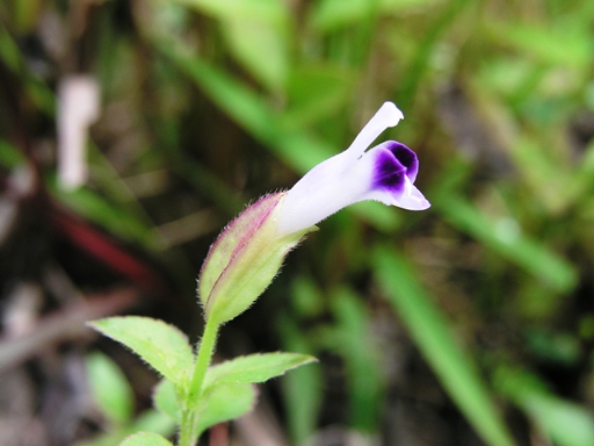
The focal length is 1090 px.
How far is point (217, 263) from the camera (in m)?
0.079
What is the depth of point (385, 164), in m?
0.076
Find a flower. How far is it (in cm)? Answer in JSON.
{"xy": [301, 216], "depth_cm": 7.7}
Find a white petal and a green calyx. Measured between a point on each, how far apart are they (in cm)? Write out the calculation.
White petal: pixel (403, 199), depth ≈ 7.5 cm
Green calyx: pixel (245, 260), depth ≈ 7.8 cm
Difference in the image plane ≈ 1.2 cm
Depth difference = 7.8 - 7.5 = 0.3 cm
Straight-line distance = √(difference in the image plane² + depth difference²) = √(1.2² + 0.3²) = 1.2 cm
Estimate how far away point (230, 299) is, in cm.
7.7
